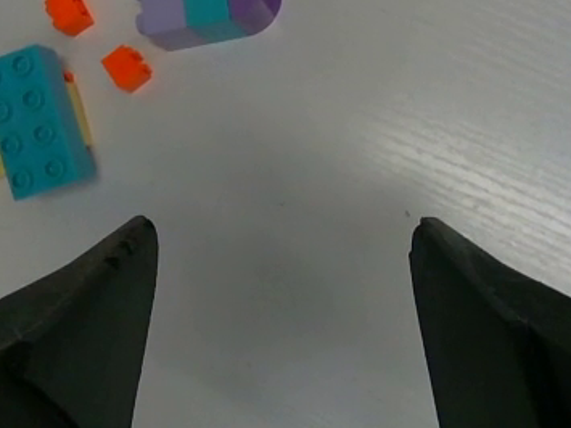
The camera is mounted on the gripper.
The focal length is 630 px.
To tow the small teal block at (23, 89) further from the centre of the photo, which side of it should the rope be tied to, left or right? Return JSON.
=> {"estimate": "left"}
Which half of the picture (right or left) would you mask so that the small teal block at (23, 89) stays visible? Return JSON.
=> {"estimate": "right"}
